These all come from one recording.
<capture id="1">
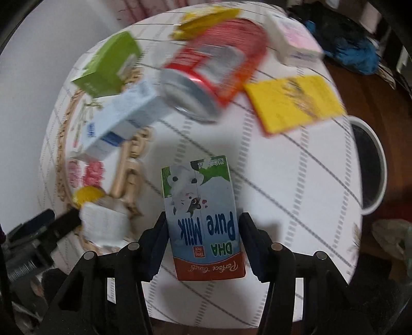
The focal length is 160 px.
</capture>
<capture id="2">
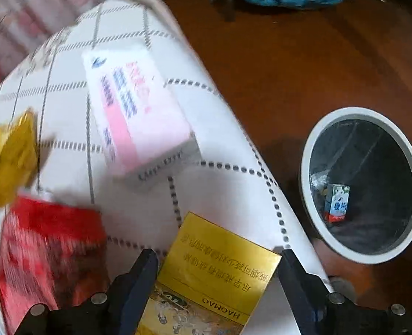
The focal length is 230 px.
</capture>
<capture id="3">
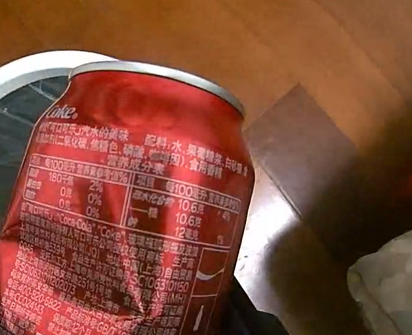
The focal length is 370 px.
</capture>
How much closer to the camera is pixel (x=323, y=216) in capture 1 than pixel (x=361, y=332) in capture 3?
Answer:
36 centimeters
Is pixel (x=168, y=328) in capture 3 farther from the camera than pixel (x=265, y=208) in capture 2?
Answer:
nope
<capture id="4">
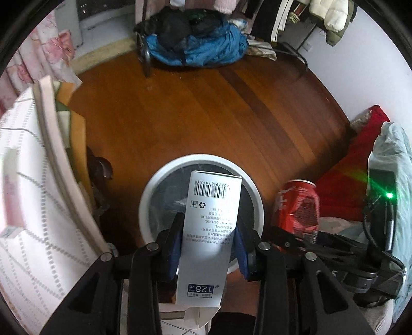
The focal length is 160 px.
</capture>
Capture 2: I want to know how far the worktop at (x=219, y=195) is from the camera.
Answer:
13 centimeters
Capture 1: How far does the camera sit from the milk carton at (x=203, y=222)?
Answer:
10 centimeters
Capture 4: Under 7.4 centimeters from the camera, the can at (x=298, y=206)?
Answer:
nope
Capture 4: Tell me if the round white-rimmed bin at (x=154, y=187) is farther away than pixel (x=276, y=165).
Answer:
nope
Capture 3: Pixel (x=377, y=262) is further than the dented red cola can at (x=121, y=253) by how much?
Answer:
20 centimeters
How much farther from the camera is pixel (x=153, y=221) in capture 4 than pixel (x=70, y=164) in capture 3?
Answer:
22 centimeters
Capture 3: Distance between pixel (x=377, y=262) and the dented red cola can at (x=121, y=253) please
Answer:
26 centimeters
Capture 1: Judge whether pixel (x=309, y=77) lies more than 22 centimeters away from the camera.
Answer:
nope
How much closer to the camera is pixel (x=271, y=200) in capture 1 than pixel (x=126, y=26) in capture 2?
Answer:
6 centimeters
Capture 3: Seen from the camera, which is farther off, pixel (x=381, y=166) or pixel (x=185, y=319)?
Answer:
pixel (x=381, y=166)
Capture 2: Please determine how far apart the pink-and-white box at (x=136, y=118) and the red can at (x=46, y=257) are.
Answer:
8 centimeters
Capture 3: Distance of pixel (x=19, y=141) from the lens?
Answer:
32 centimeters
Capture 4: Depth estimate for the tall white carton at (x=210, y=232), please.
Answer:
9 centimeters
